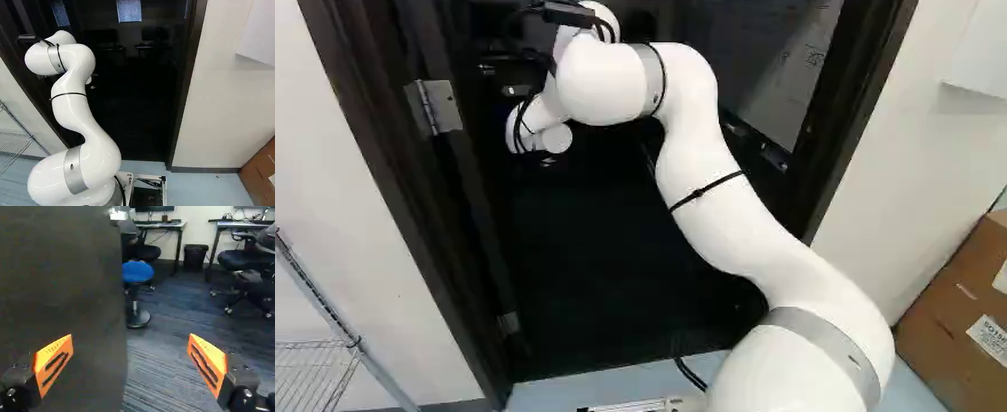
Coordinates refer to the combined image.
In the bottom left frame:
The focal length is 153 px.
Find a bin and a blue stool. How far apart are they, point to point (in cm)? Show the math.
Bin: pixel (195, 256), depth ≈ 251.0 cm
Blue stool: pixel (137, 272), depth ≈ 121.1 cm
Difference in the image plane ≈ 117.4 cm
Depth difference = 251.0 - 121.1 = 129.9 cm
Straight-line distance = √(difference in the image plane² + depth difference²) = √(117.4² + 129.9²) = 175.1 cm
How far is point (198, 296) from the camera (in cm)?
191.3
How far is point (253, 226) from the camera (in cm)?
181.3
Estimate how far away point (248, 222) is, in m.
2.034
